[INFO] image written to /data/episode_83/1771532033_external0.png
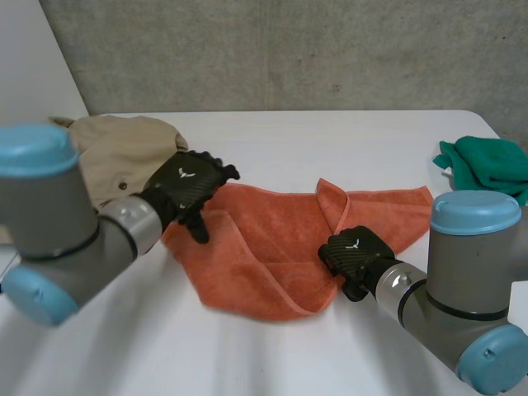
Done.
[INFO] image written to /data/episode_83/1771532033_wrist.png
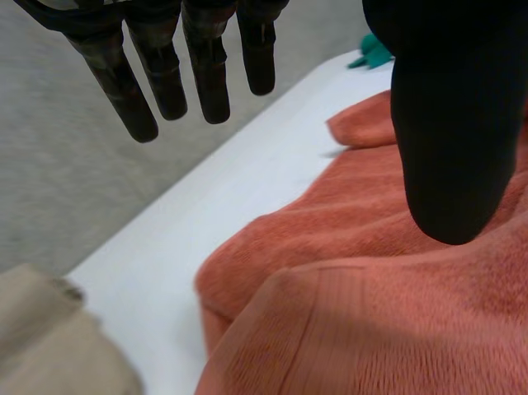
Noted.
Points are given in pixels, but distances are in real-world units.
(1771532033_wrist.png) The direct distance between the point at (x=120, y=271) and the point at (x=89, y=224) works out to 20 cm.
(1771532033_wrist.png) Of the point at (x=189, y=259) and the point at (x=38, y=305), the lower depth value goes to the point at (x=38, y=305).
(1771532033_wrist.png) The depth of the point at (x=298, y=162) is 45 cm.
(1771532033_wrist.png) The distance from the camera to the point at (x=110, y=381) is 22 cm.
